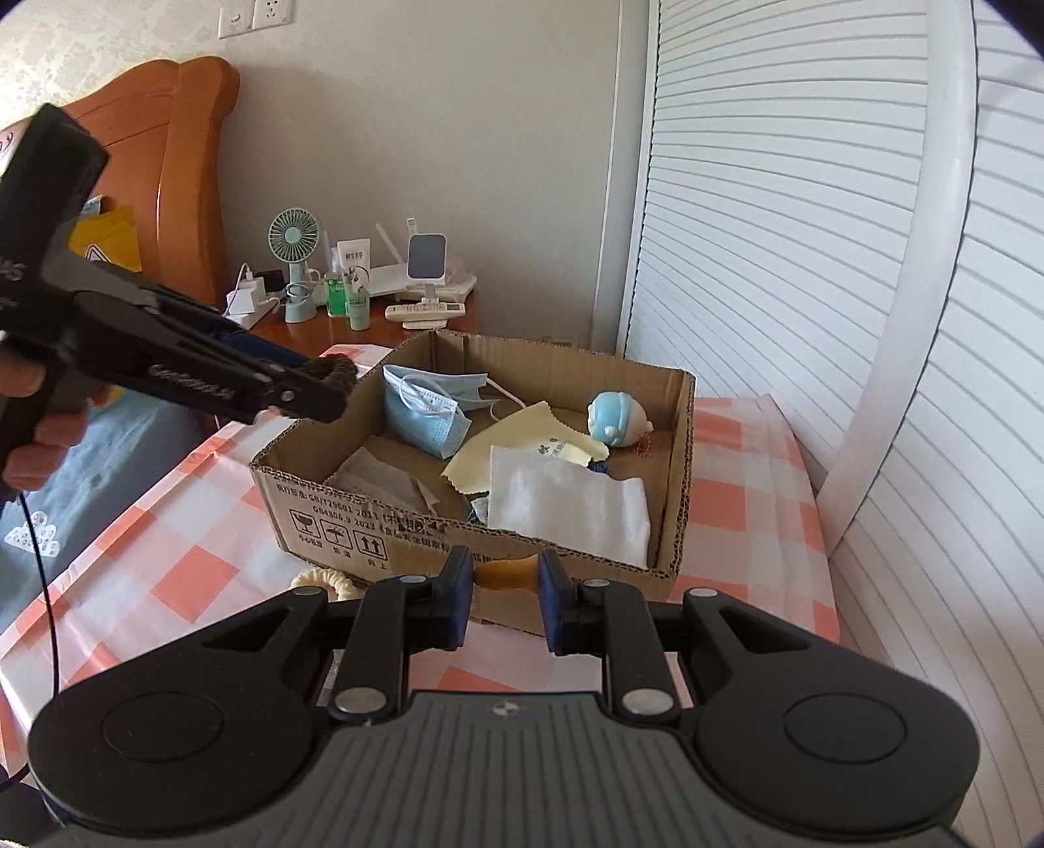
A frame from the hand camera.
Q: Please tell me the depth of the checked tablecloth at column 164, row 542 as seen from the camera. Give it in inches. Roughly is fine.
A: Approx. 12 inches.
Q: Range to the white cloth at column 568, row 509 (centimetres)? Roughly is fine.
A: Approx. 31 centimetres.
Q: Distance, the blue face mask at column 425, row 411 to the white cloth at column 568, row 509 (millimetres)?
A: Approx. 132 millimetres.
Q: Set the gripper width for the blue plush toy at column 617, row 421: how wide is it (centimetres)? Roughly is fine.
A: Approx. 5 centimetres.
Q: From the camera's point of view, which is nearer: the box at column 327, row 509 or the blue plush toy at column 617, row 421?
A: The box.
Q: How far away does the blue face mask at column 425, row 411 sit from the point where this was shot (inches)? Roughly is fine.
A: Approx. 14 inches.
